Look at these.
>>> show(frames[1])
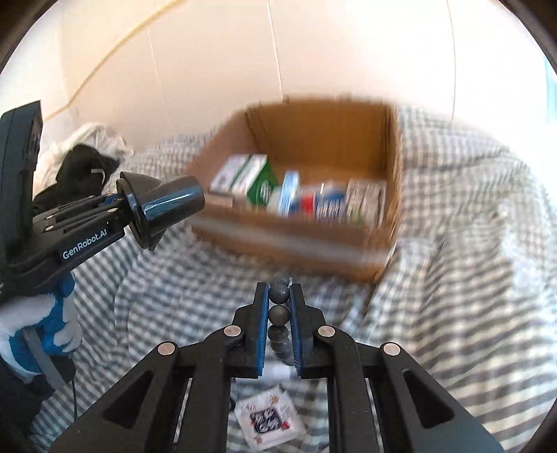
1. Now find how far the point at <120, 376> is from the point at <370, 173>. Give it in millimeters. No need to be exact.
534 mm
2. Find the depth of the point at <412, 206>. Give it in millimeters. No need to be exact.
296 mm
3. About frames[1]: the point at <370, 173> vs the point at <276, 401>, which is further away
the point at <370, 173>
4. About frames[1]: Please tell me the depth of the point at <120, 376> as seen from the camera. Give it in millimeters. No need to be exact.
193 mm
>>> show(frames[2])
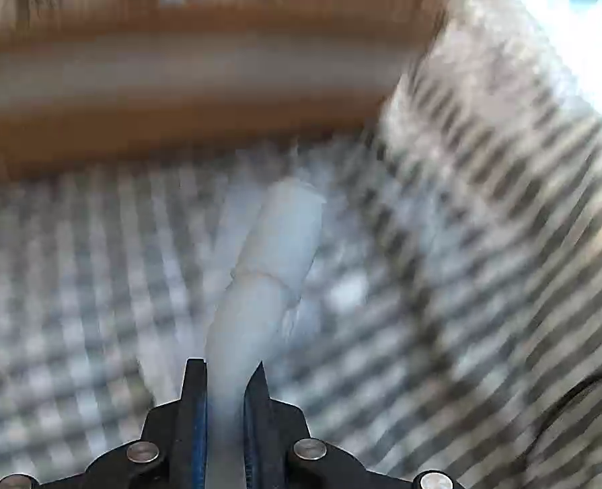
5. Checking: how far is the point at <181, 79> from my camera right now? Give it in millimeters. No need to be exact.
174 mm
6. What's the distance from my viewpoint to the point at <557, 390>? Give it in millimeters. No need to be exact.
193 mm
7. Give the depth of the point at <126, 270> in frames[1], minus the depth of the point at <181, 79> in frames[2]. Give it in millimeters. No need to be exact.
144 mm
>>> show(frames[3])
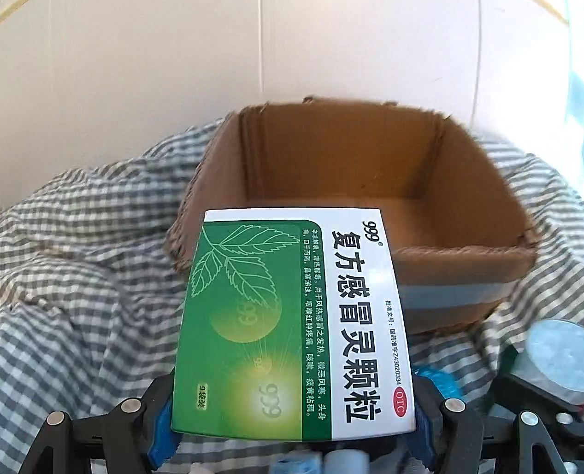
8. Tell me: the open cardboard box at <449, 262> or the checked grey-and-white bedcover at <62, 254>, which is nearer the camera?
the open cardboard box
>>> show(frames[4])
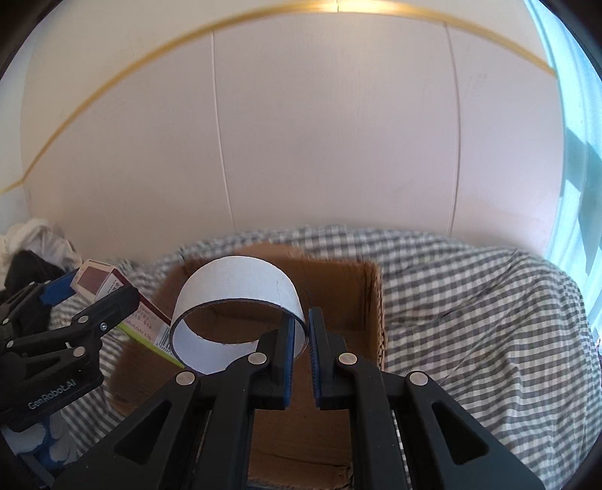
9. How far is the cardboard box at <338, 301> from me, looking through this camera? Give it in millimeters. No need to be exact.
288 mm
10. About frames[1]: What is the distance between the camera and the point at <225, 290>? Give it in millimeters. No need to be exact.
297 mm
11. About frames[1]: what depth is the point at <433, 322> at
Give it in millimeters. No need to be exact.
157 mm
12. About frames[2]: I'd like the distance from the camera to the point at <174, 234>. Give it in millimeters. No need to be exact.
215 mm
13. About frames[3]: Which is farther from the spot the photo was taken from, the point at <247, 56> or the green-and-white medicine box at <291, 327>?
the point at <247, 56>
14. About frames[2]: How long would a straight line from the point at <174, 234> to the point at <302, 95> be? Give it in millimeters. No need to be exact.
105 mm
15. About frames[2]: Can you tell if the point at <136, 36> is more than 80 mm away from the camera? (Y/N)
Y
